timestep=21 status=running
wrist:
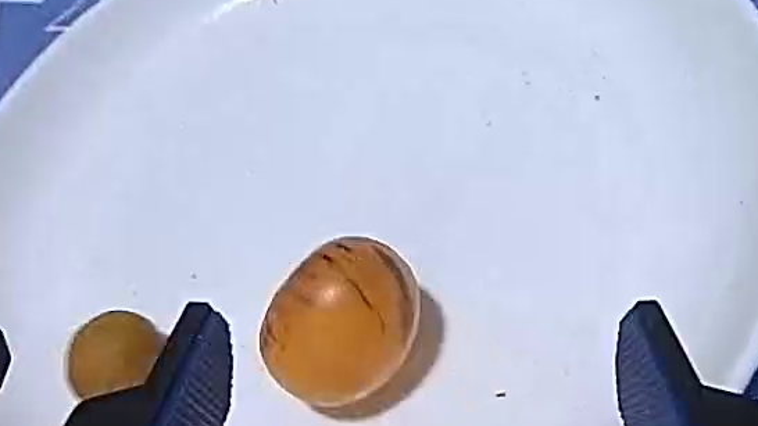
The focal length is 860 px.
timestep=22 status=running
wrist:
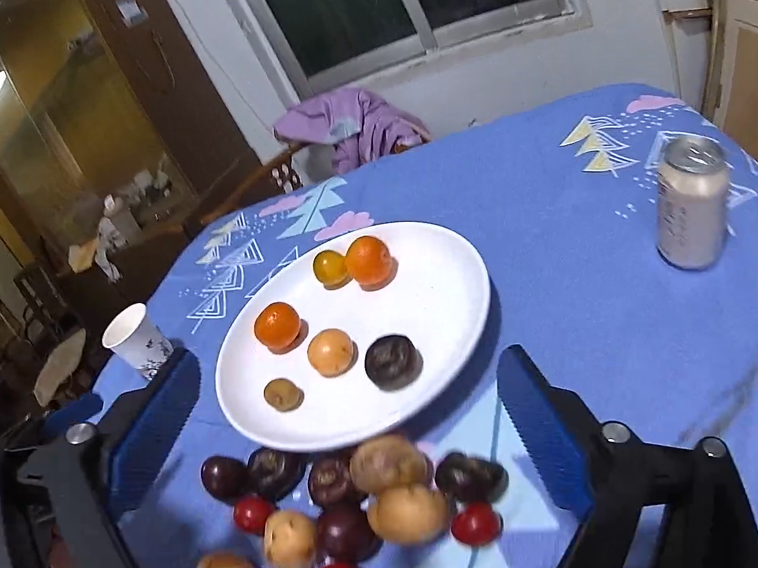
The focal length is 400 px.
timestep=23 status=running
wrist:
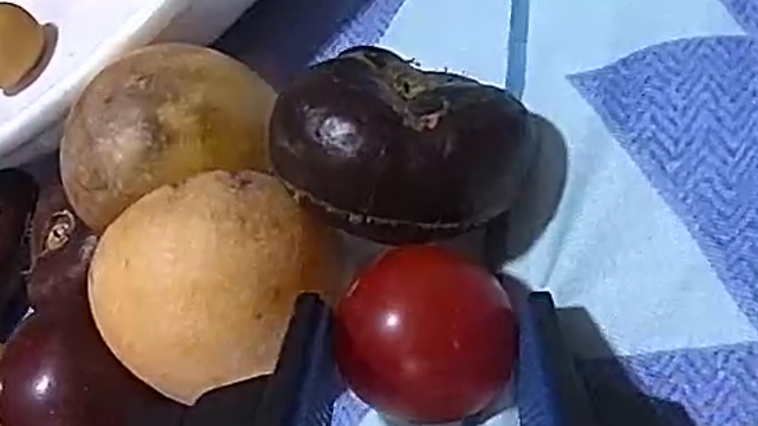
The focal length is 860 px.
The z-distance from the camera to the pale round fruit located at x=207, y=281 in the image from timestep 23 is 5 in.
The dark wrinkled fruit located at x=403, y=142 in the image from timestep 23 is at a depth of 5 in.
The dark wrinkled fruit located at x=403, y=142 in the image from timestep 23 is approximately 1 in in width.
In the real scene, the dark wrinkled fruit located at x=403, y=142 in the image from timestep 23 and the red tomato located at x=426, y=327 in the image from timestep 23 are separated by 1 in, point to point.
